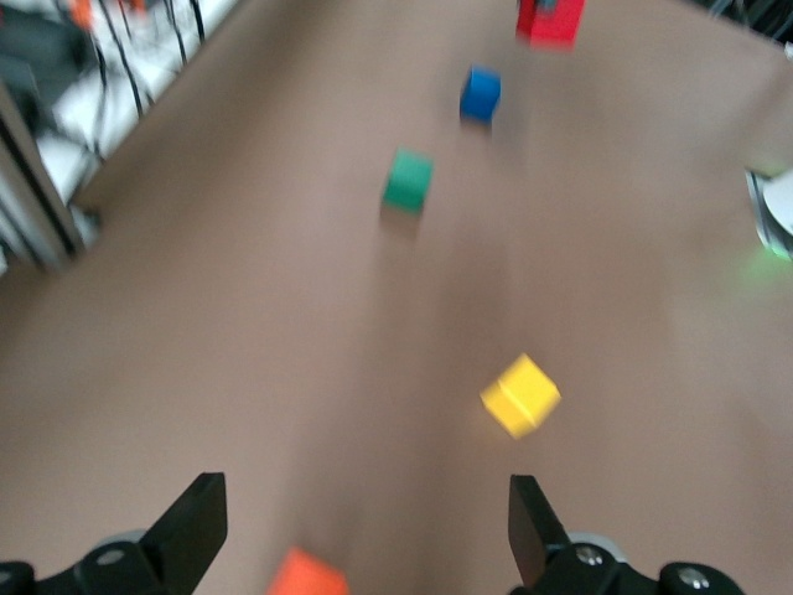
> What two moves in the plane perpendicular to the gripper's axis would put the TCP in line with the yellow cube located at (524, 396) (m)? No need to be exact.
0.14 meters to the right, then 0.06 meters down.
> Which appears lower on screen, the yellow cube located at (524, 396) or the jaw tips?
The jaw tips.
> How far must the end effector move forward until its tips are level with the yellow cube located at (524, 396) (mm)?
328 millimeters.
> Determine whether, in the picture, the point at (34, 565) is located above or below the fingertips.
Below.
